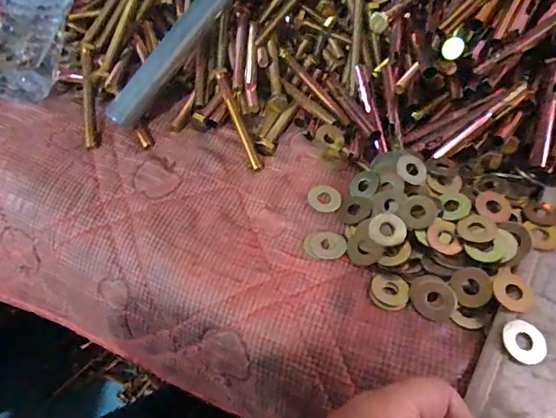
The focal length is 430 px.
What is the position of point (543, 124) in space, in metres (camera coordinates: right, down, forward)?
(0.195, -0.062, 0.312)

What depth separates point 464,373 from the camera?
243 mm

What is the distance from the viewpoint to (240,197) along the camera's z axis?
0.326 metres

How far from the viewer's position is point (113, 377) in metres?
0.718

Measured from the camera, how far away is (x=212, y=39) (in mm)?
395

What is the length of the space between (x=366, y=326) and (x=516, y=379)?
0.277 ft

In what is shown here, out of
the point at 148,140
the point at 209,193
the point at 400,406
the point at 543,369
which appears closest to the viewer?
the point at 400,406

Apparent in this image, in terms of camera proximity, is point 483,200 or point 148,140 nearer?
point 483,200

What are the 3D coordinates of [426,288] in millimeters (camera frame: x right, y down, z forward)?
(95, 51, 274)

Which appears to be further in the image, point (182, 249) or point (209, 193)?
point (209, 193)

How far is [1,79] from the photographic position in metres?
0.359

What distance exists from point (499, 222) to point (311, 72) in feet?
0.692

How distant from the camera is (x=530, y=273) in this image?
0.272 m

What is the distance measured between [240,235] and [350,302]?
0.089 metres

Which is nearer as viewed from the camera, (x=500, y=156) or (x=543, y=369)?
(x=543, y=369)

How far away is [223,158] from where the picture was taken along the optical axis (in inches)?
13.72

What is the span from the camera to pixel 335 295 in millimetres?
277

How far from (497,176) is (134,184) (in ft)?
0.906

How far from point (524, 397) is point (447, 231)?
106 mm

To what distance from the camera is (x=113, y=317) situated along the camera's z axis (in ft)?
1.039

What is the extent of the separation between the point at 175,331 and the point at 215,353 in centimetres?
3.4

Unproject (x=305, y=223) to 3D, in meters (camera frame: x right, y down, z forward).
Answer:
(0.020, 0.011, 0.310)

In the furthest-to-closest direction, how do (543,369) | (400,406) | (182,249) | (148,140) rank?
1. (148,140)
2. (182,249)
3. (543,369)
4. (400,406)
